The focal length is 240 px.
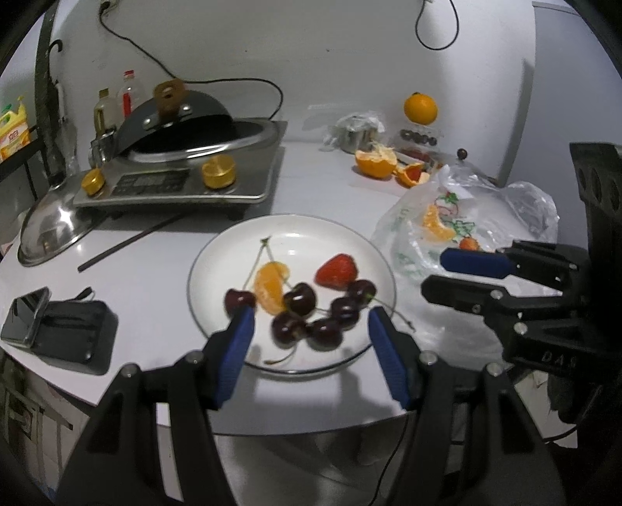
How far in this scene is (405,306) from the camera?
0.223 metres

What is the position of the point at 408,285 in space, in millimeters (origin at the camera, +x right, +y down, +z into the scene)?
(110, 38, 247)

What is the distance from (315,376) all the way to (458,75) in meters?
0.928

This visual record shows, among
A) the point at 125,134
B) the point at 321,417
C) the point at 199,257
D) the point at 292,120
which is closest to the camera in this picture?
the point at 321,417

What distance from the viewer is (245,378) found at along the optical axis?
160 millimetres

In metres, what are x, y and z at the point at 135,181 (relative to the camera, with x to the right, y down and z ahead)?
(-0.237, -0.095, 0.251)

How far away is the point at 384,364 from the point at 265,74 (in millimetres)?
707

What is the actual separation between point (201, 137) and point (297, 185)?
191 mm

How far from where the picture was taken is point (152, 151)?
0.290m

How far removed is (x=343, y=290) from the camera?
8.84 inches

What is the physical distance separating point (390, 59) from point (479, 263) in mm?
700

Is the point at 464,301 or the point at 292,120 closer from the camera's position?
the point at 464,301

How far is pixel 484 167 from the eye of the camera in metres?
0.762

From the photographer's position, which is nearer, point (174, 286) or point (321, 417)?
point (321, 417)

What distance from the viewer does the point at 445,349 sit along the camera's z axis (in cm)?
18.5

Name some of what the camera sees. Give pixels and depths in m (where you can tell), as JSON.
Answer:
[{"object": "dark wok", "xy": [194, 137], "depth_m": 0.324}, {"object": "orange segment", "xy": [272, 286], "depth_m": 0.201}, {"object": "white plate", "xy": [296, 234], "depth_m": 0.272}, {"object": "chopstick", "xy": [128, 241], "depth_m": 0.260}, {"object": "clear plastic bag", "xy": [467, 218]}, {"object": "black case", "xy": [58, 327]}]

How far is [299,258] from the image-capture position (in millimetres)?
258

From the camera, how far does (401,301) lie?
0.229 m
